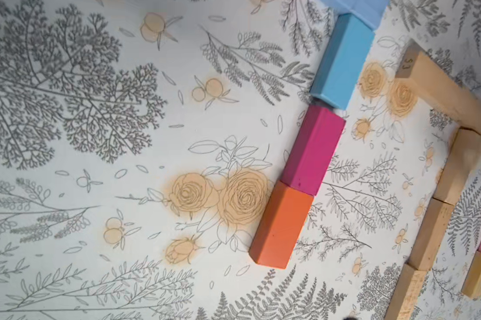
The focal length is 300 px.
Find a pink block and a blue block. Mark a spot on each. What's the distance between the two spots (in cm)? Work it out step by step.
Pink block: at (322, 125), depth ≈ 21.7 cm
Blue block: at (340, 68), depth ≈ 21.5 cm
Difference in the image plane ≈ 4.0 cm
Depth difference = 21.7 − 21.5 = 0.2 cm
Distance = √(difference in the image plane² + depth difference²) = √(4.0² + 0.2²) = 4.0 cm
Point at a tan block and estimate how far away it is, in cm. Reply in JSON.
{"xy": [410, 282], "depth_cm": 32.2}
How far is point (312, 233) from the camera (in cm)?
25.9
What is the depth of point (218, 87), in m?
0.19
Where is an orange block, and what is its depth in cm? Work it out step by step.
Position in the image: (287, 207)
Edge pixels: (265, 265), (295, 189)
Size in pixels = √((295 − 265)² + (265 − 189)²) = 82 px
Actual size ≈ 5.9 cm
Depth = focal length × actual size ÷ size in pixels = 300 × 5.9 ÷ 82 = 21.6 cm
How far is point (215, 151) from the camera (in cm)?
20.0
